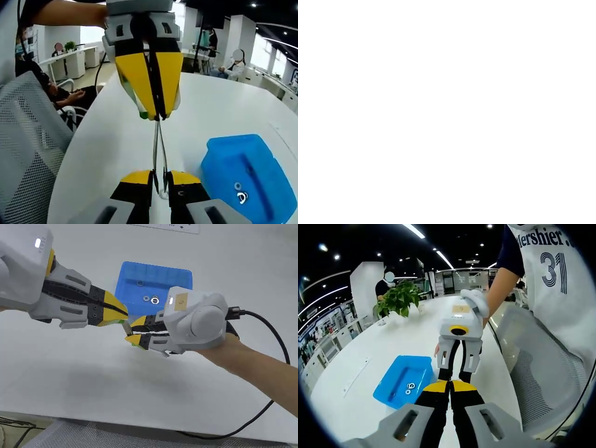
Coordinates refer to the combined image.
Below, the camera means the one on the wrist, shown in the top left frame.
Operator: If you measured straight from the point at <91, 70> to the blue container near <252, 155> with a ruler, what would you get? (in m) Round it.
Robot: 3.90 m
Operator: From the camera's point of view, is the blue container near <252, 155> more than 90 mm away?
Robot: yep
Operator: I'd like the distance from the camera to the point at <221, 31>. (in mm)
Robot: 3070 mm
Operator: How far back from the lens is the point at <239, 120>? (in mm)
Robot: 277 mm
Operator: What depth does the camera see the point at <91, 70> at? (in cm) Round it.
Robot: 327 cm
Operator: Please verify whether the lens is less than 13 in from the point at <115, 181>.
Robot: yep
